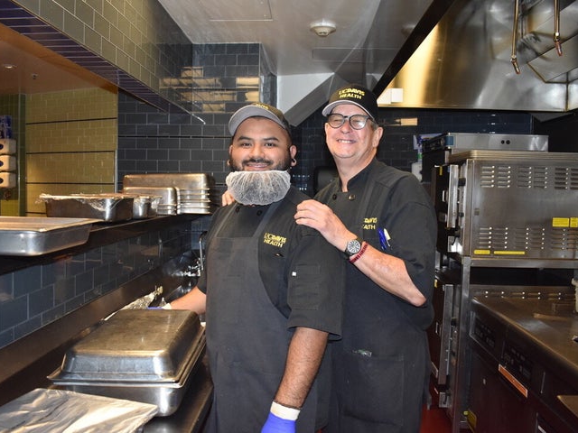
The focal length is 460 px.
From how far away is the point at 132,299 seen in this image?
2.61m

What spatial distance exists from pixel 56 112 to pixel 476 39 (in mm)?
5273

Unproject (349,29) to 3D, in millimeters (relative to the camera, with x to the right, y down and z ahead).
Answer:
(486, -1497, 3676)

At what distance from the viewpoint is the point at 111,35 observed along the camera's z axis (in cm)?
231

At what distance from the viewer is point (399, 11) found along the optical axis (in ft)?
6.63

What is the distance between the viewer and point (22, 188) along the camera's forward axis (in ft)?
21.0

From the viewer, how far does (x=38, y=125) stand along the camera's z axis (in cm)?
616

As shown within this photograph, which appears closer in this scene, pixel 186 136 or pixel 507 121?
pixel 186 136

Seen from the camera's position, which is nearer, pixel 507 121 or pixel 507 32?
pixel 507 32

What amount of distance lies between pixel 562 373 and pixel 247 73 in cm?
323

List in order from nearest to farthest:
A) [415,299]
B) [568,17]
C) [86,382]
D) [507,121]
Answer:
[86,382], [415,299], [568,17], [507,121]

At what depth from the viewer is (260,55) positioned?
4.05 meters

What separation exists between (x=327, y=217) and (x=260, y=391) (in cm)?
58

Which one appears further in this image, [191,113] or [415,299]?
[191,113]

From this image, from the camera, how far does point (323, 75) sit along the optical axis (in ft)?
17.4

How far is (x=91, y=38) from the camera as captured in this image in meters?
2.10

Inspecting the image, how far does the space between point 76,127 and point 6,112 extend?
68.3 inches

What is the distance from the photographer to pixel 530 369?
7.36ft

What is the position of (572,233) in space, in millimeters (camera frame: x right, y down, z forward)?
(1917, 113, 3129)

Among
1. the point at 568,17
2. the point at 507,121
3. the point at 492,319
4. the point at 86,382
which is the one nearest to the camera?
the point at 86,382

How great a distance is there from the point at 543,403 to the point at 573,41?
2045 mm

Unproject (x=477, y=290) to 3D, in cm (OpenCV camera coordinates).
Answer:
(131, 51, 320)

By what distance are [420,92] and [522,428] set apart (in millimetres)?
2356
